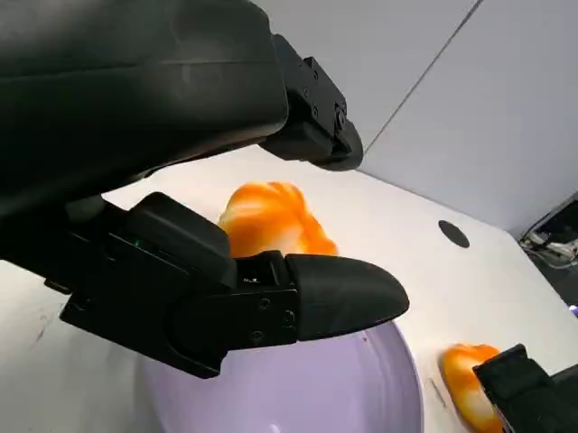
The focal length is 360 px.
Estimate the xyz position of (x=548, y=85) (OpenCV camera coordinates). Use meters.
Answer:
(0.285, -0.149, 0.393)

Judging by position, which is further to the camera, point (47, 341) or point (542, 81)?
point (542, 81)

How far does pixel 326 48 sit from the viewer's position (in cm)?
38.1

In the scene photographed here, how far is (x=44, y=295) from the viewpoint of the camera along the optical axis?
0.211 m

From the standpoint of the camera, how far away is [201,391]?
0.206 metres

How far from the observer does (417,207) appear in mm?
504

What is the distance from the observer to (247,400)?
21.4cm

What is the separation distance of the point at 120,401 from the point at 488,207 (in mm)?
526

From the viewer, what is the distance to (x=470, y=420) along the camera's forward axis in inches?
10.74

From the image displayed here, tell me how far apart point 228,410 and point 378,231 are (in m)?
0.274

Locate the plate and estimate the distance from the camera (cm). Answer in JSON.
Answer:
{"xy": [361, 397], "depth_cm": 24.7}

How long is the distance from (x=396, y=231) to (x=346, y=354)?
0.210 m

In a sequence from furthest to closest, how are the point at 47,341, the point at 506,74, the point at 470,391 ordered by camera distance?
the point at 506,74 → the point at 470,391 → the point at 47,341

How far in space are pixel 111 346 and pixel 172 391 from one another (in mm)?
47

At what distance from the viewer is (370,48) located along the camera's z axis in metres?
0.378

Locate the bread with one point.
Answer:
(272, 219)

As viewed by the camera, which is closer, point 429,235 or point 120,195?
point 120,195

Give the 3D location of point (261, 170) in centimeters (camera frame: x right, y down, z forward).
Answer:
(-3.7, -5.4, 40.6)

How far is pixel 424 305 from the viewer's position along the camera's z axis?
35.9 cm
